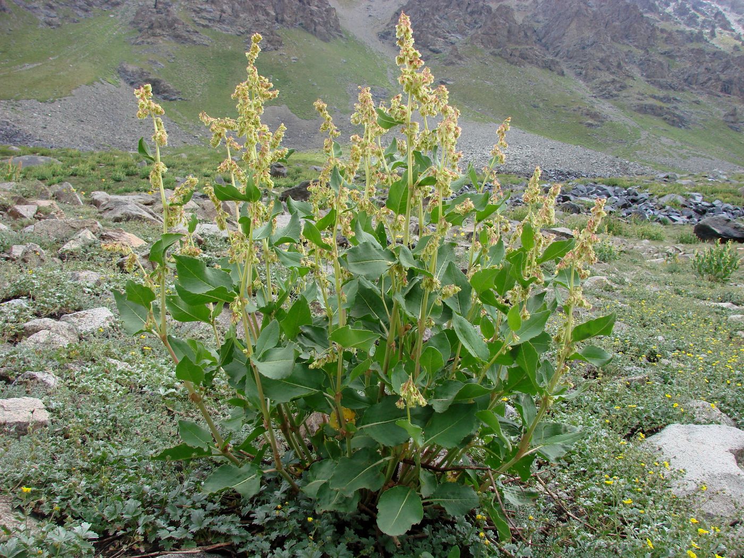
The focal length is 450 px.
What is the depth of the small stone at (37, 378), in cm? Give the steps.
Edges: (16, 378), (58, 382)
Actual span ~ 28.4 cm
Span in pixels = sqrt((58 - 16)**2 + (382 - 378)**2) = 42 px
Depth = focal length * actual span / span in pixels = 450 * 28.4 / 42 = 304.3 cm
